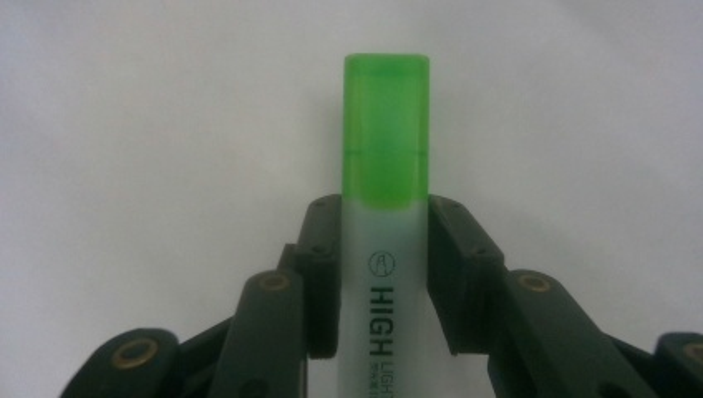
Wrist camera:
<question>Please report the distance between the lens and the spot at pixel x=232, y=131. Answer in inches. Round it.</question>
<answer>5 inches.</answer>
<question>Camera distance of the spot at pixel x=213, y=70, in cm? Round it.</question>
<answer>14 centimetres.</answer>
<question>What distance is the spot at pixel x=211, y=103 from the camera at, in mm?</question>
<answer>139 millimetres.</answer>
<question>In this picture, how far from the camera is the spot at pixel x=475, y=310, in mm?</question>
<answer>70 millimetres.</answer>
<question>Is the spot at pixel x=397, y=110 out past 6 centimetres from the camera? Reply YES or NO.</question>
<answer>YES.</answer>
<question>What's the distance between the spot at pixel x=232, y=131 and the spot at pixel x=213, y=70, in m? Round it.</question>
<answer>0.03 metres.</answer>
